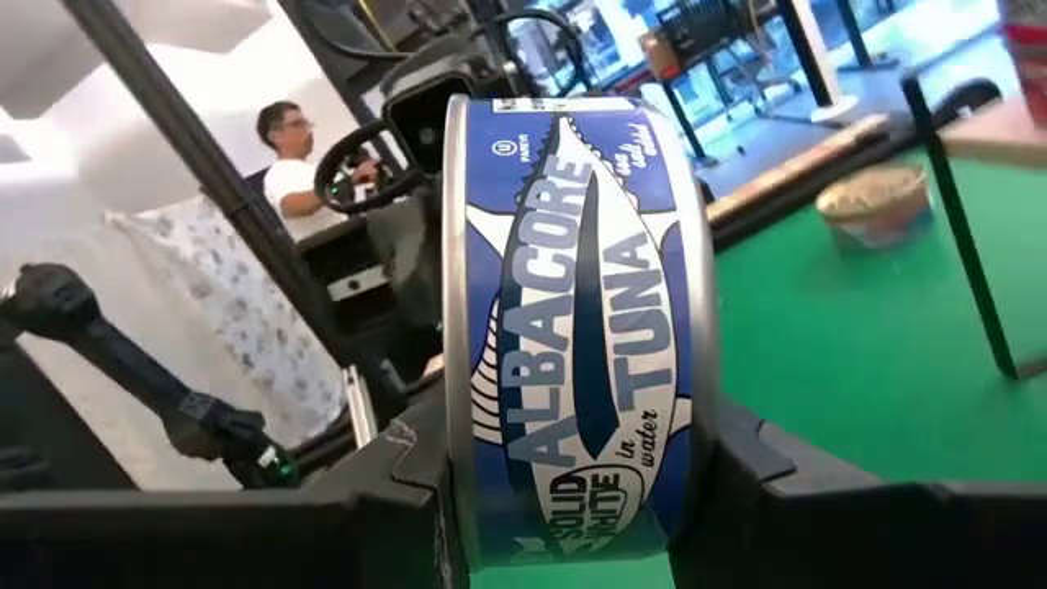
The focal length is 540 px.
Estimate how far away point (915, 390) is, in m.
0.31
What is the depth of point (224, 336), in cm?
286.5
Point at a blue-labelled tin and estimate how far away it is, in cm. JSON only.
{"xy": [583, 365], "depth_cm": 6.3}
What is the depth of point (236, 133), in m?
2.64
